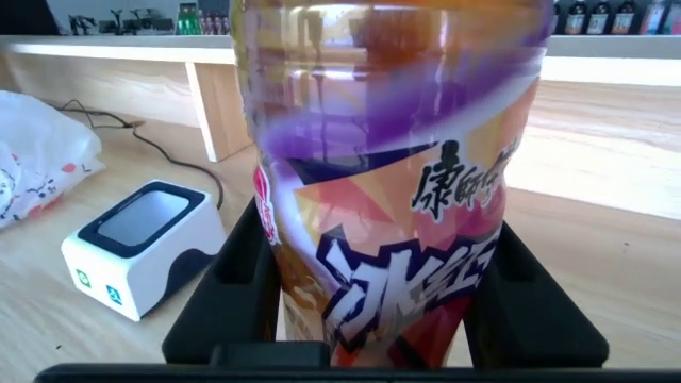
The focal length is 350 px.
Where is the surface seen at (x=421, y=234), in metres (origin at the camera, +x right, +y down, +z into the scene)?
(0.017, 0.009, 0.069)

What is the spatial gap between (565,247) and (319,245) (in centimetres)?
36.2

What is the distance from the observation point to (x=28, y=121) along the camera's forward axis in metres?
0.51

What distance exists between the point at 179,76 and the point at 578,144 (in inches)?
25.94

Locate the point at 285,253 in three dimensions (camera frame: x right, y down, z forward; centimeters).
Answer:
(-1.2, 1.5, 8.2)

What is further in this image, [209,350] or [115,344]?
[115,344]

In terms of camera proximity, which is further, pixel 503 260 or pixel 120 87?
pixel 120 87

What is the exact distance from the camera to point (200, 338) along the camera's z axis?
0.07 m

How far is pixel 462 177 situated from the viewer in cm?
6.7

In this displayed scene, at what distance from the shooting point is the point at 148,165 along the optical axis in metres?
0.58

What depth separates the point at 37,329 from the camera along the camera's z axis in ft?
1.06

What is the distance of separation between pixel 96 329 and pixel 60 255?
6.26 inches

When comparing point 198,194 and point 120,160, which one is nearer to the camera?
point 198,194

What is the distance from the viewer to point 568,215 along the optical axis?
388 mm

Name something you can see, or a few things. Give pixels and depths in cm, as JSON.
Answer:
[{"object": "scanner", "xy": [144, 248], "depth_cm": 28.7}, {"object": "bottle", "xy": [394, 181], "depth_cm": 6.4}]

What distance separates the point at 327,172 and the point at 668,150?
44.0 cm

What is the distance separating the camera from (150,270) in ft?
0.96

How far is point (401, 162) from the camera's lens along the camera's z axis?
63 millimetres
